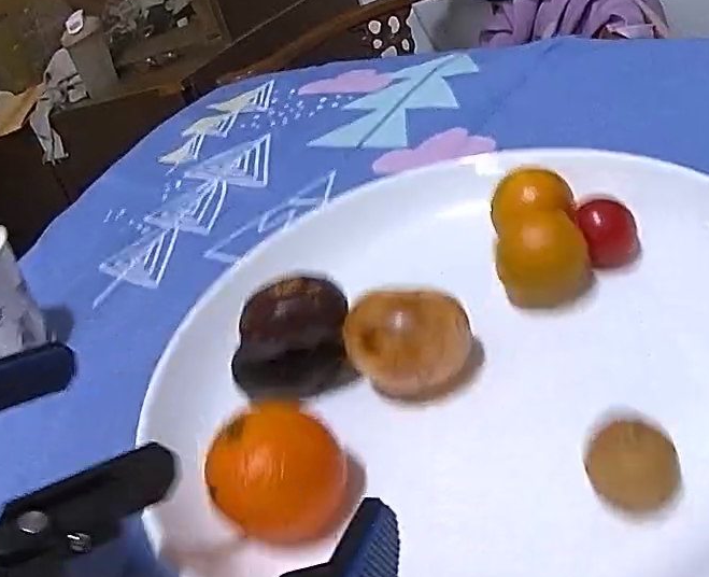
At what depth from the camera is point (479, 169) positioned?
1.069 feet

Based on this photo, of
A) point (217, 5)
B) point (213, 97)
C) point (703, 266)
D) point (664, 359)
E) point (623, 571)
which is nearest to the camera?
point (623, 571)

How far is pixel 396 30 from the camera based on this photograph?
113.6 centimetres

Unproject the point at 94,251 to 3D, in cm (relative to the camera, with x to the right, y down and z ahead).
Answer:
(-20.8, -3.1, 49.5)

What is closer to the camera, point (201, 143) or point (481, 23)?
point (201, 143)

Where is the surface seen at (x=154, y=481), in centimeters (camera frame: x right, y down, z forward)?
(-5.8, 5.0, 17.3)

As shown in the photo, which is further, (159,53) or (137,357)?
(159,53)

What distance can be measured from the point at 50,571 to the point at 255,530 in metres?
0.077

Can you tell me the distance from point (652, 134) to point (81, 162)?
1320 millimetres

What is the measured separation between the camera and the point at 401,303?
0.234 metres

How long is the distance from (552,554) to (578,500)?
22 mm

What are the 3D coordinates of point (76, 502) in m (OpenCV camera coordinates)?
(-0.075, 0.051, 0.155)

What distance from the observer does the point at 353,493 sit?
0.741 feet

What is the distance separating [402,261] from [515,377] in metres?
0.095

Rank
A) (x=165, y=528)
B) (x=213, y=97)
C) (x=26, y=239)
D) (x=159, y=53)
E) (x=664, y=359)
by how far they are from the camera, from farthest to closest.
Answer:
(x=26, y=239), (x=159, y=53), (x=213, y=97), (x=664, y=359), (x=165, y=528)

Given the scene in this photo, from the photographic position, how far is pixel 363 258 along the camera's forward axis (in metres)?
0.323

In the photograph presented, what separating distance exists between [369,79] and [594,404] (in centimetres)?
39.5

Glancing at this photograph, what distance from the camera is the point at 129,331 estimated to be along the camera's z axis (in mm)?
386

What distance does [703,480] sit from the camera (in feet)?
0.575

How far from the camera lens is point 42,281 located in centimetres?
49.2

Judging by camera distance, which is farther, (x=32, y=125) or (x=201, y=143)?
(x=32, y=125)

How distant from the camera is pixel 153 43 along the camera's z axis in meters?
1.391

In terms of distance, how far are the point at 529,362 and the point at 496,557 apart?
8.3 cm
